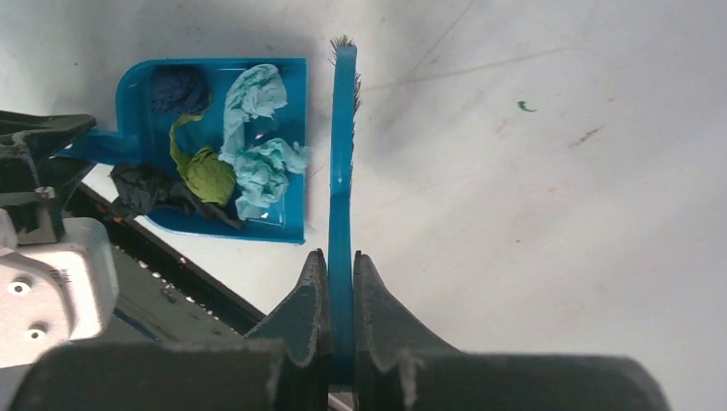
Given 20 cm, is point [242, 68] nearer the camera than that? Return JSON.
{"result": false}
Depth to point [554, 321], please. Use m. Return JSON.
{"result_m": 0.340}
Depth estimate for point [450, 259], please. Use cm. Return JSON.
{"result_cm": 31.7}
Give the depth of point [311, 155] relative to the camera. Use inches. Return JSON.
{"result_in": 11.0}
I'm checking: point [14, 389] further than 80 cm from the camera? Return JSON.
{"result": false}
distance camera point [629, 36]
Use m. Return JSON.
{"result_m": 0.247}
